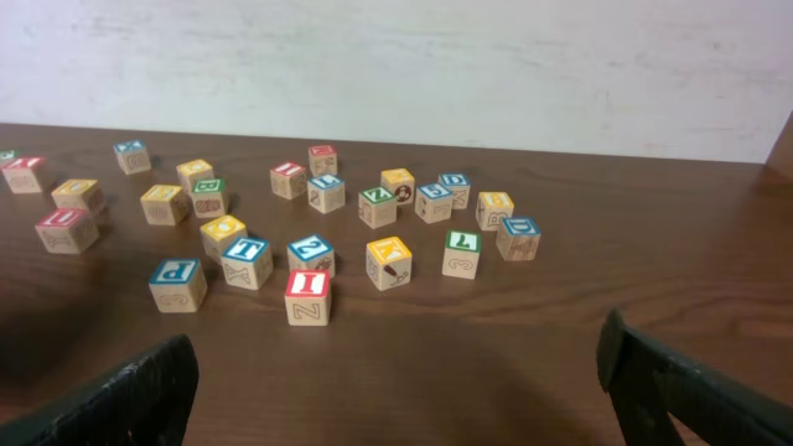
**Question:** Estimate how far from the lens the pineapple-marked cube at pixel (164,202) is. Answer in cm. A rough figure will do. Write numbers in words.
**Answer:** Thirty-nine centimetres.

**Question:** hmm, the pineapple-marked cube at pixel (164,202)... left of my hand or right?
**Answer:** Left.

